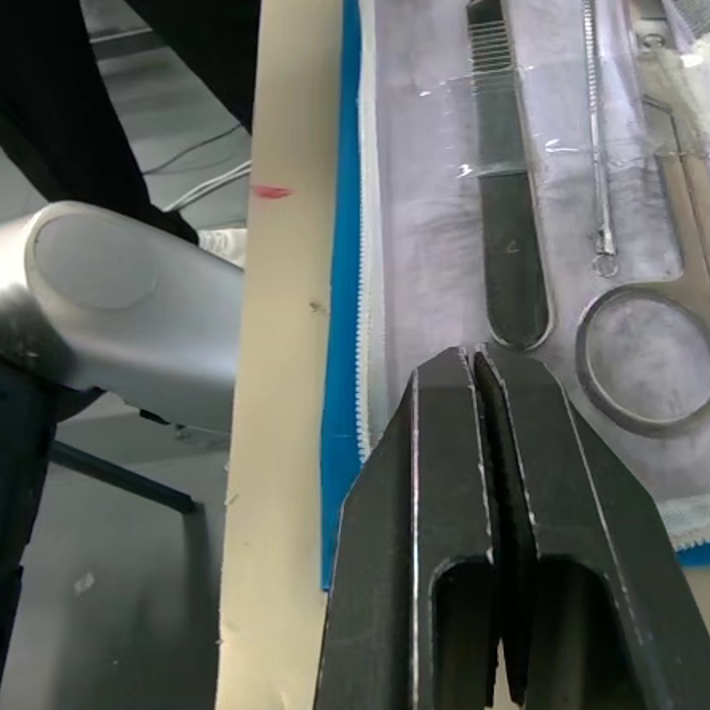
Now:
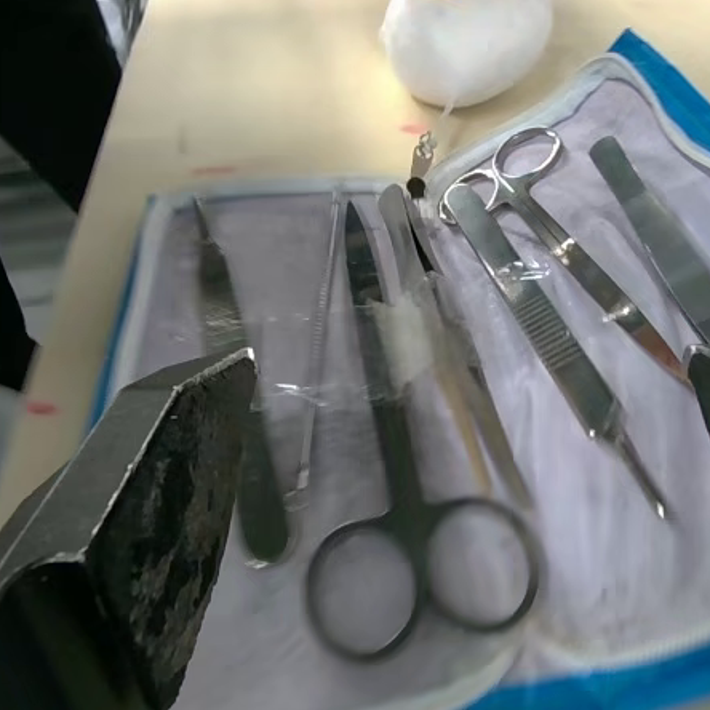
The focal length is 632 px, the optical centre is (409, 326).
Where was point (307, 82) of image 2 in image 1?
out of view
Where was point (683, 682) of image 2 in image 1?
out of view
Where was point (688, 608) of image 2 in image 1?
out of view
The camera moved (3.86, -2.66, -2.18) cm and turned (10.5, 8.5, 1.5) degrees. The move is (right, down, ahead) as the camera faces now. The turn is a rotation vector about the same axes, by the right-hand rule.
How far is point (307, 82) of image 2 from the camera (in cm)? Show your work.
Match in image 1: out of view, so can't triangulate
Estimated depth ≈ 26.3 cm
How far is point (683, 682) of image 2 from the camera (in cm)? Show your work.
Match in image 1: out of view, so can't triangulate
Estimated depth ≈ 10.1 cm
